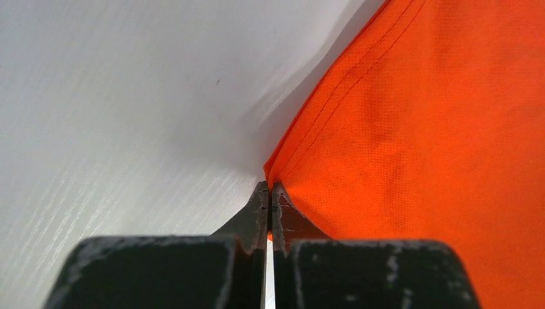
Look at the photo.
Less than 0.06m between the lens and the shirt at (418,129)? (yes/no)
No
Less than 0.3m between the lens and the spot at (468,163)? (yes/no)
Yes
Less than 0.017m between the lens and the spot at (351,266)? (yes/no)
No
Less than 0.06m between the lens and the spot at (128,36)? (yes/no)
No
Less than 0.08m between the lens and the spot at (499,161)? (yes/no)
No
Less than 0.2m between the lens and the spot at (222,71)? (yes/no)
Yes
